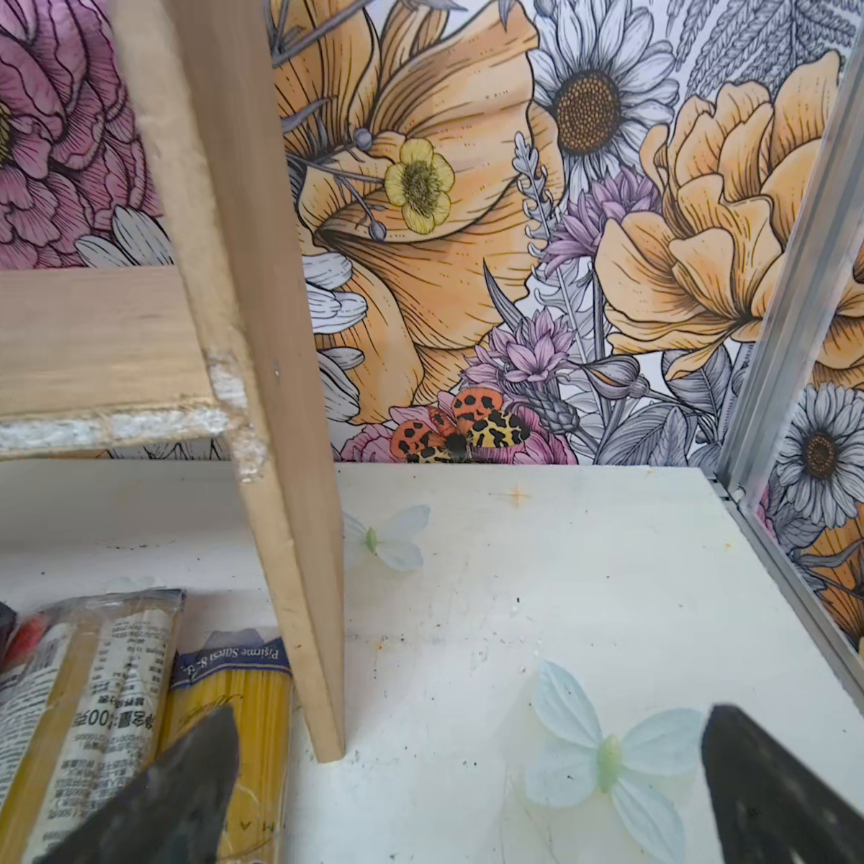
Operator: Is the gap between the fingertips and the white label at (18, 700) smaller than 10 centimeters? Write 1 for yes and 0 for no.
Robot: 0
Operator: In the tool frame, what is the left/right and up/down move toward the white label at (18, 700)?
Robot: left: 22.6 centimeters, down: 12.2 centimeters
